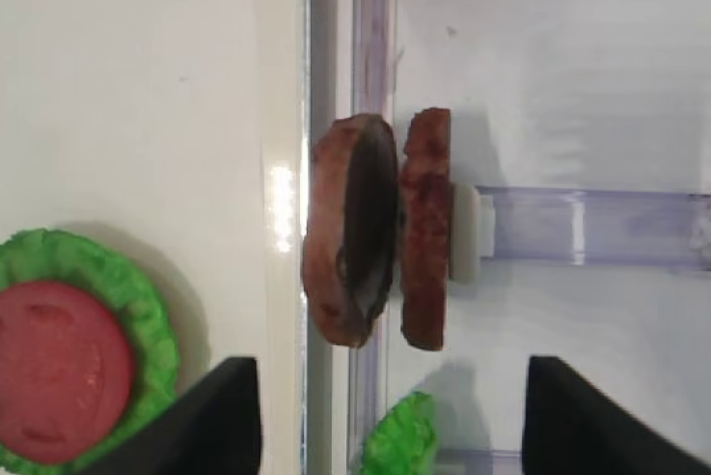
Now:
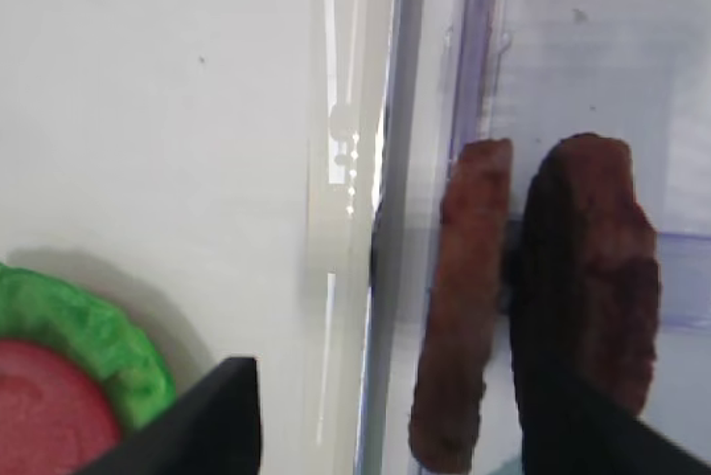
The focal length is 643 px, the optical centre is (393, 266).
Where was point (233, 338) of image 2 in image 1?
[213, 283]
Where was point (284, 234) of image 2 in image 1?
[247, 203]
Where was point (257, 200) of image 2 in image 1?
[225, 178]
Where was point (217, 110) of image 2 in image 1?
[194, 114]
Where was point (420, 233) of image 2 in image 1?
hidden
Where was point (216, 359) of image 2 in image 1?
[201, 300]
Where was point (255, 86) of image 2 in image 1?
[220, 95]
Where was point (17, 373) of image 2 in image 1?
[56, 305]
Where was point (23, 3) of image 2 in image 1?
[57, 47]
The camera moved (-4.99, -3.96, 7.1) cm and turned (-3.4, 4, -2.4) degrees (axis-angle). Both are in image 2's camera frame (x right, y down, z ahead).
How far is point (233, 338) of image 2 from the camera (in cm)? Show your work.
In image 1: (213, 283)
Lens distortion: small
Without the rotation = (213, 283) rotated by (3.4, -4, 2.4) degrees = (164, 236)
Disparity in y = 236 - 338 = -102 px
Pixels from centre = 236 - 266 = -30 px
Depth = (focal length * move down - pixels from centre * move ahead) / disparity = (643 * (-3.96) - (-30) * 7.1) / (-102) = (-2546.28 - (-213)) / (-102) = -2333.28 / (-102) = 22.9 cm
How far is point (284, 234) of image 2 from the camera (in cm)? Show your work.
In image 1: (247, 203)
Lens distortion: small
Without the rotation = (247, 203) rotated by (3.4, -4, 2.4) degrees = (201, 155)
Disparity in x = 201 - 284 = -83 px
Pixels from centre = 201 - 393 = -192 px
Depth = (focal length * move right - pixels from centre * move ahead) / disparity = (643 * (-4.99) - (-192) * 7.1) / (-83) = (-3208.57 - (-1363.2)) / (-83) = -1845.37 / (-83) = 22.2 cm
